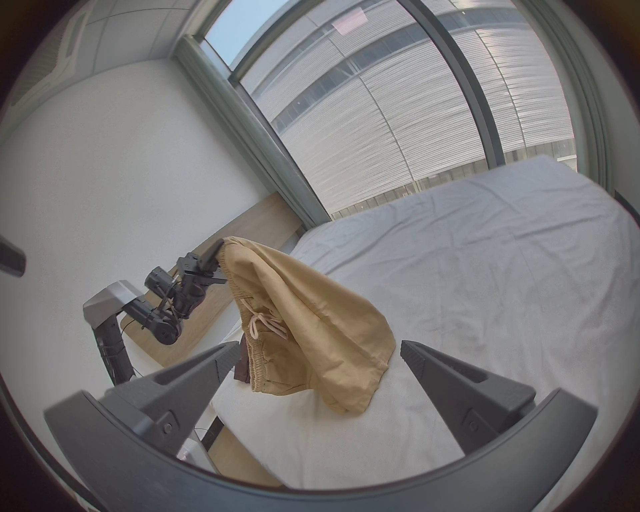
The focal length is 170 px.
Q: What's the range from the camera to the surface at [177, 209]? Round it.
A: ~0.91 meters
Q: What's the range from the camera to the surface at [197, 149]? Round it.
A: ~1.05 meters
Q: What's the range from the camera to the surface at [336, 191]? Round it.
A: ~1.41 meters
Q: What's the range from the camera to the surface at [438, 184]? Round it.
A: ~1.03 meters
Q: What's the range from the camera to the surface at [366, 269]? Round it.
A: ~0.69 meters
